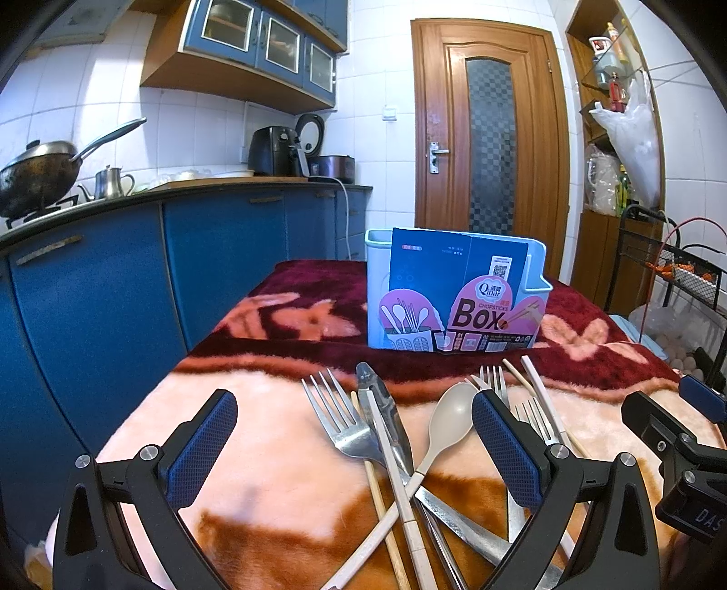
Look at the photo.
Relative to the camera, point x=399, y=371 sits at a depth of 22 centimetres.
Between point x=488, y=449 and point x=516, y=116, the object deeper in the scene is point x=516, y=116.
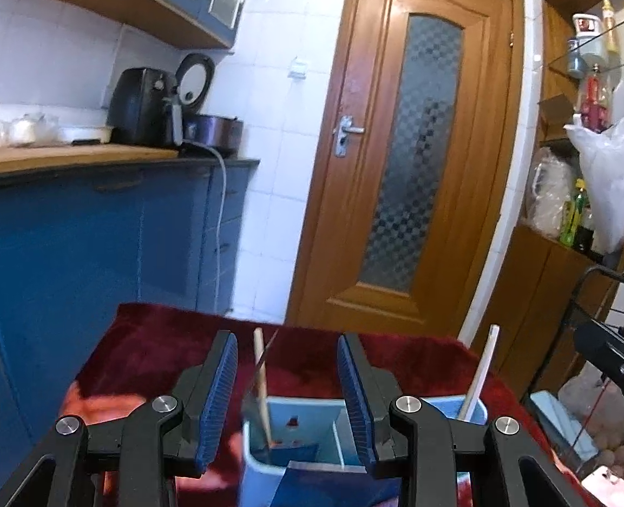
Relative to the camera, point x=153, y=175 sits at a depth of 79 centimetres.
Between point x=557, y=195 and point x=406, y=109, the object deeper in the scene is point x=406, y=109.
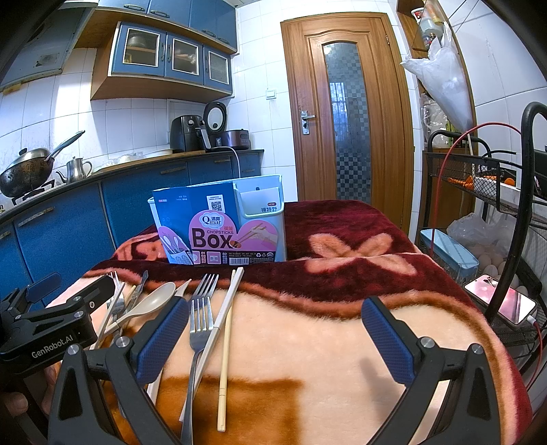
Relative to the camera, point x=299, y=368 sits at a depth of 12 centimetres.
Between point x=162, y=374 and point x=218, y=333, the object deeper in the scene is point x=218, y=333.
